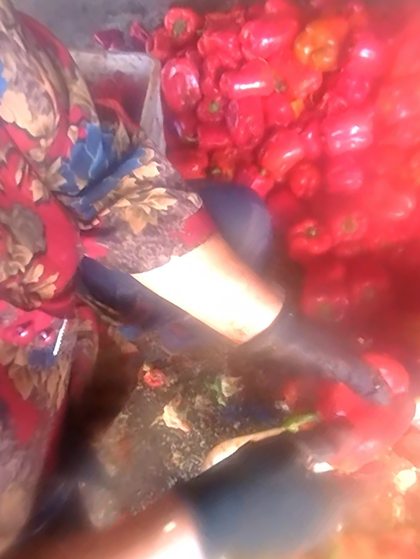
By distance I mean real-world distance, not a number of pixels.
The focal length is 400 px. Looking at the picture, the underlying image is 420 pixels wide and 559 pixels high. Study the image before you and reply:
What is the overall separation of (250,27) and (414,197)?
506 mm

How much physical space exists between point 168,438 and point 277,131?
670mm

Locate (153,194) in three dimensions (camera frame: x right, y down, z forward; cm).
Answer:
(-4.5, -6.8, 32.0)

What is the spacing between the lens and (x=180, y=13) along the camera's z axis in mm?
1114

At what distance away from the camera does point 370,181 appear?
797 mm

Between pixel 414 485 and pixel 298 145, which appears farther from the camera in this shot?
pixel 298 145

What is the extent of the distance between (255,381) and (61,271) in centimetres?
55.8

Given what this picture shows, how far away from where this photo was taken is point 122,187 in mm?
320

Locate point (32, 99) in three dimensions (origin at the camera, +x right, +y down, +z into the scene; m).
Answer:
(-0.089, -0.090, 0.202)

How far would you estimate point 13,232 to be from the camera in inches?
8.46

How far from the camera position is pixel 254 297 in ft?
1.124

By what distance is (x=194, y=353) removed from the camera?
781 mm

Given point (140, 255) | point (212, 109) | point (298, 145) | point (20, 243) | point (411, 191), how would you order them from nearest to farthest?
point (20, 243)
point (140, 255)
point (411, 191)
point (298, 145)
point (212, 109)

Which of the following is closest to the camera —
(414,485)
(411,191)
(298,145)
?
(414,485)

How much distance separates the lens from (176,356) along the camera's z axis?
30.62 inches

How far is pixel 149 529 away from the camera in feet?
0.805

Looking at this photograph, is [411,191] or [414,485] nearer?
[414,485]

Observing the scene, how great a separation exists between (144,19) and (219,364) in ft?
4.139

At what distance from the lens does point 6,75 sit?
0.188 meters

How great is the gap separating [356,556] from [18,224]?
537mm

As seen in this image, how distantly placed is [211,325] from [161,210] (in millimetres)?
112

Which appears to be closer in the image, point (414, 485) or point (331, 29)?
point (414, 485)

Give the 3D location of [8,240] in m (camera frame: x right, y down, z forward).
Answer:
(-0.105, -0.021, 0.209)
